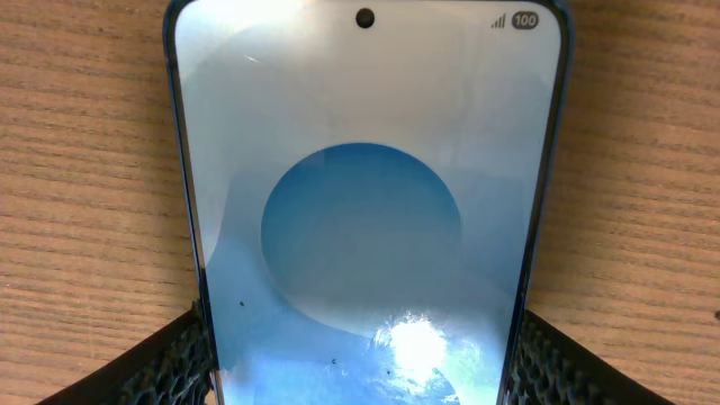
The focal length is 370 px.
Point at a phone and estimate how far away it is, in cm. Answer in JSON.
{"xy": [368, 108], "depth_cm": 7.1}
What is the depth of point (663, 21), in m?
0.073
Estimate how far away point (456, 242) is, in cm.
8.0
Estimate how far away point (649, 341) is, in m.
0.097
